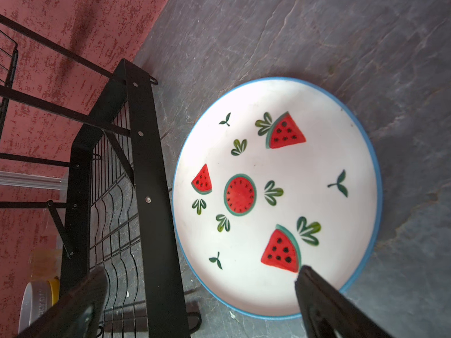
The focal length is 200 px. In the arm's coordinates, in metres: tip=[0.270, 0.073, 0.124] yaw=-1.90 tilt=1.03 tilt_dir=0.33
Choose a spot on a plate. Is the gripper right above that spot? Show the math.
Plate: at (276, 200)
Spot straight below the gripper: (284, 257)
Gap right in the image ~ -0.002 m
Gap up in the image ~ 0.046 m
Image right, in the arm's axes = (cos(yaw), sin(yaw)) = (cos(-1.90), sin(-1.90)) = (-0.323, -0.946)
Image up, in the arm's axes = (-sin(yaw), cos(yaw)) = (0.946, -0.323)
Move = gap right * image right + gap up * image up = -0.002 * (-0.323, -0.946) + 0.046 * (0.946, -0.323) = (0.044, -0.013) m
Target = tip + move = (0.270, 0.073) + (0.044, -0.013) = (0.314, 0.060) m
Distance to move = sqrt(0.044**2 + (-0.013)**2) = 0.046 m
Lined up (within 0.02 m)? 0.046 >= 0.02, so no
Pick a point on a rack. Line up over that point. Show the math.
Rack: at (120, 213)
Spot straight below the gripper: (284, 257)
Gap right in the image ~ -0.293 m
Gap up in the image ~ 0.048 m
Image right, in the arm's axes = (cos(yaw), sin(yaw)) = (cos(-1.90), sin(-1.90)) = (-0.323, -0.946)
Image up, in the arm's axes = (-sin(yaw), cos(yaw)) = (0.946, -0.323)
Move = gap right * image right + gap up * image up = -0.293 * (-0.323, -0.946) + 0.048 * (0.946, -0.323) = (0.140, 0.262) m
Target = tip + move = (0.270, 0.073) + (0.140, 0.262) = (0.410, 0.335) m
Distance to move = sqrt(0.140**2 + 0.262**2) = 0.297 m
Lined up already (within 0.02 m)? 0.297 >= 0.02, so no
